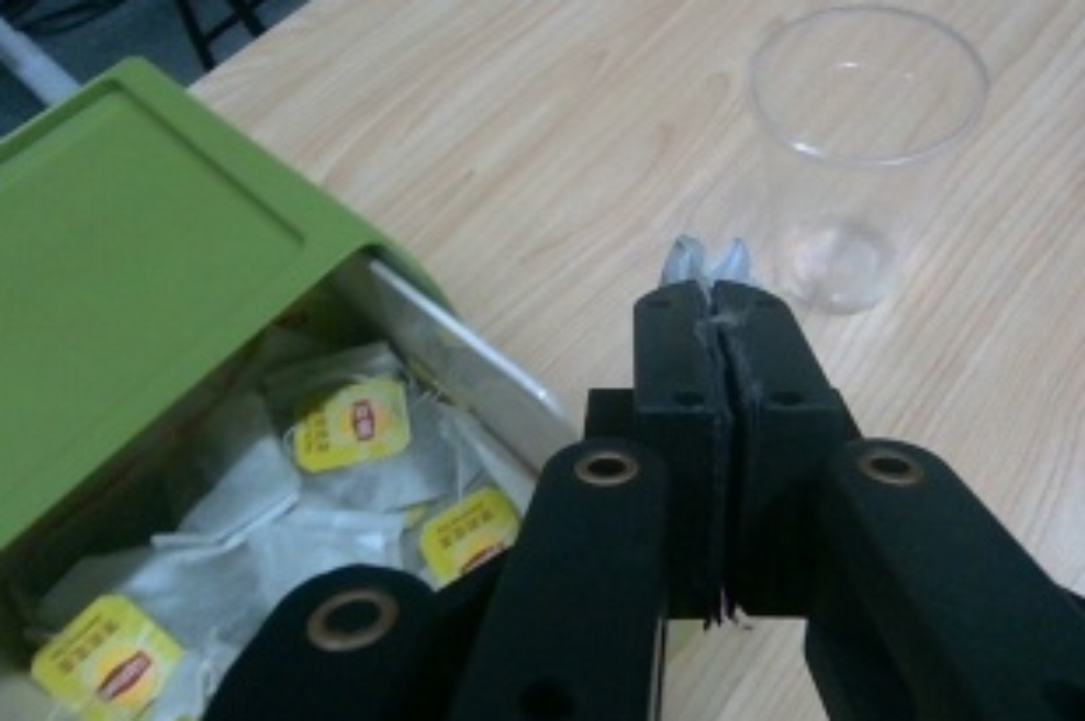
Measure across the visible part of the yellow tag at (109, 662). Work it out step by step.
Physical span ≈ 2.8 cm
Edges: (65, 628), (153, 697)
Span in pixels = √((153 - 65)² + (697 - 628)²) = 112 px
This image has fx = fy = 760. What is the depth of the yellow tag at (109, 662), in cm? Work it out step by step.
Depth = focal length · physical span / span in pixels = 760 · 2.8 / 112 = 19.0 cm
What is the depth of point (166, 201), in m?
0.190
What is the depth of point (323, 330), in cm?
25.2
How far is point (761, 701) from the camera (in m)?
0.229
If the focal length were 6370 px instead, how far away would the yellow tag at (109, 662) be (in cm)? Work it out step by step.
Depth = focal length · physical span / span in pixels = 6370 · 2.8 / 112 = 159.2 cm
